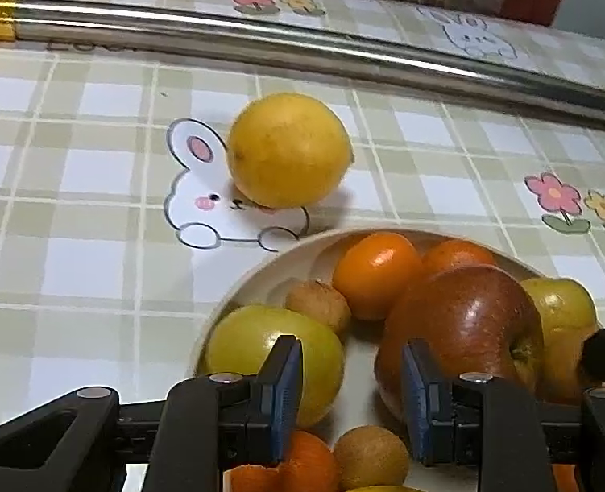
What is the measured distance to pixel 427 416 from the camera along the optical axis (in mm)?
102

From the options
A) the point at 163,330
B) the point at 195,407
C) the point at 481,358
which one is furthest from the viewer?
the point at 163,330

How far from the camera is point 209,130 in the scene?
313mm

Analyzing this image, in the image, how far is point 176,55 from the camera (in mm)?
353

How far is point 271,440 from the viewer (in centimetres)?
9.9

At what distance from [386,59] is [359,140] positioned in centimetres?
7.0

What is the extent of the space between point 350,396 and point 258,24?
0.775 ft

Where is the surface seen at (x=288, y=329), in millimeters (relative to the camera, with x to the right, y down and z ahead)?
(-4, 26, 189)

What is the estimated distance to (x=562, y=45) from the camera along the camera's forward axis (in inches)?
20.90

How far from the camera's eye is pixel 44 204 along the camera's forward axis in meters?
0.251

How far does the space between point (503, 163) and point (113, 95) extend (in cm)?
23.2

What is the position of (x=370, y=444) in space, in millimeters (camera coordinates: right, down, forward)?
(21, 63, 184)

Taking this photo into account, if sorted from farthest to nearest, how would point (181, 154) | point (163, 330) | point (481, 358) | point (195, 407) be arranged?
point (181, 154)
point (163, 330)
point (481, 358)
point (195, 407)

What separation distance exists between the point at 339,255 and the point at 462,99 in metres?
0.213

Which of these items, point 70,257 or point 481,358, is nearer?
point 481,358

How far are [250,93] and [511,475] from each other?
11.93 inches

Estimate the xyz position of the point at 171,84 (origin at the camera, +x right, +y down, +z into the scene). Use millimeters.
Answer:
(-76, -91, 333)

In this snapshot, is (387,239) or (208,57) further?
(208,57)

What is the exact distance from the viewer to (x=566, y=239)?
322 mm

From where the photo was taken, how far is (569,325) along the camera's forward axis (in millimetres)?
209

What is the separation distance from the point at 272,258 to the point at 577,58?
433mm

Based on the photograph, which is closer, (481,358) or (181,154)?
(481,358)

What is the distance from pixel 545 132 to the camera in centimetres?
39.8
